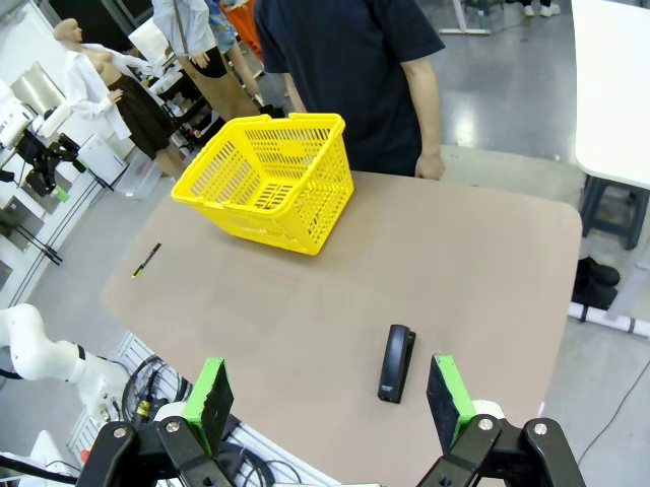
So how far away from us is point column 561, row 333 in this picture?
roughly 48.1 cm
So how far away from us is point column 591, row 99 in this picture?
roughly 70.8 cm
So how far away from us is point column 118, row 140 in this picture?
roughly 390.7 cm
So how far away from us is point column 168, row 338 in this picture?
roughly 80.0 cm
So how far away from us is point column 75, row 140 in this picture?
roughly 351.4 cm
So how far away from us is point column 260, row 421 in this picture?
roughly 60.0 cm
